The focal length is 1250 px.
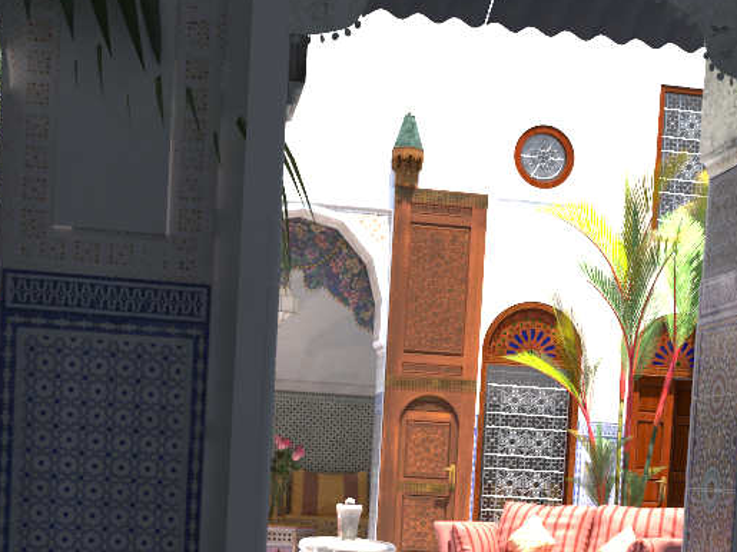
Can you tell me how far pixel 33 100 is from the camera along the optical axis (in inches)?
118

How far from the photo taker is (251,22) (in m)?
3.12

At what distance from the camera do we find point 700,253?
710 cm

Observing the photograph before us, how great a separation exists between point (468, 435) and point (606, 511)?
1301 millimetres

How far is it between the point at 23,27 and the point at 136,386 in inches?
33.1

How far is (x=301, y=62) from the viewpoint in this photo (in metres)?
2.97

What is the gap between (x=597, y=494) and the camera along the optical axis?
7.14 meters

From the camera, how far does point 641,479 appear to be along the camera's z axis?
24.0 feet

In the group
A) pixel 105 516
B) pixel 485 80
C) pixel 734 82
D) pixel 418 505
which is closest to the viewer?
pixel 105 516

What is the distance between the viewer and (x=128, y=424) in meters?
2.92

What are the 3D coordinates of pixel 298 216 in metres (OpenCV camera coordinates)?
(-0.44, -0.35, 8.04)

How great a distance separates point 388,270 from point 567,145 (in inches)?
54.6

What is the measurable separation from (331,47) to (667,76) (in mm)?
2125

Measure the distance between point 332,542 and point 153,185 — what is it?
2367 mm

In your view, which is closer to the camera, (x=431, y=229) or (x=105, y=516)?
(x=105, y=516)

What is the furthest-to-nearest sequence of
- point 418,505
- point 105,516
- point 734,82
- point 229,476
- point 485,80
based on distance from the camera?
1. point 485,80
2. point 418,505
3. point 734,82
4. point 105,516
5. point 229,476

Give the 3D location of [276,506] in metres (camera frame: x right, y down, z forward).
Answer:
(-0.62, 1.55, 8.41)

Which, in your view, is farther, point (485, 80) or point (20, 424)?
point (485, 80)

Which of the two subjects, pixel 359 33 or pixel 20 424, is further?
pixel 359 33

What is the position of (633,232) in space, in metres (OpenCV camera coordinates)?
(1.42, -0.22, 6.93)

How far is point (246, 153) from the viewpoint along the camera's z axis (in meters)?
2.76

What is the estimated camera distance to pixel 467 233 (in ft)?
25.8

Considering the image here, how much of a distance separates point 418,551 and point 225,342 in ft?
15.9
